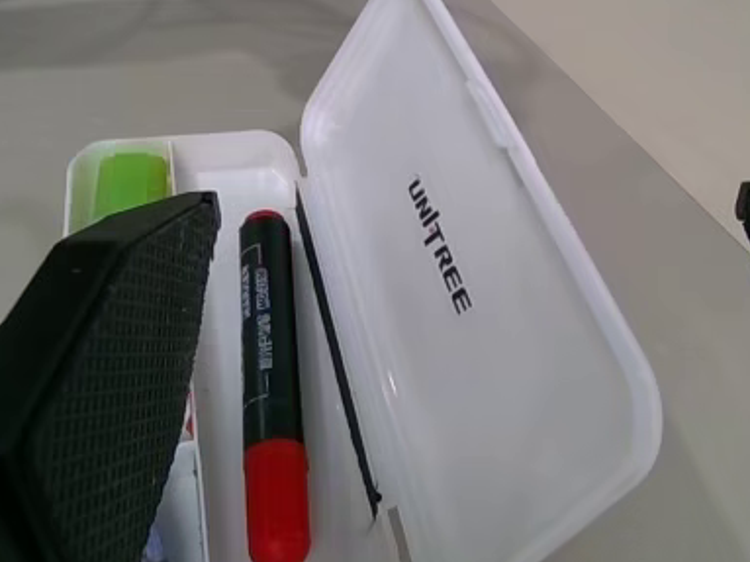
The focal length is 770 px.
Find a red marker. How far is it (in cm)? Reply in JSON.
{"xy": [279, 519], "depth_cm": 22.5}
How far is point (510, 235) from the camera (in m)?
0.217
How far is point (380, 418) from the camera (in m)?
0.252
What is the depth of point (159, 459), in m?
0.079
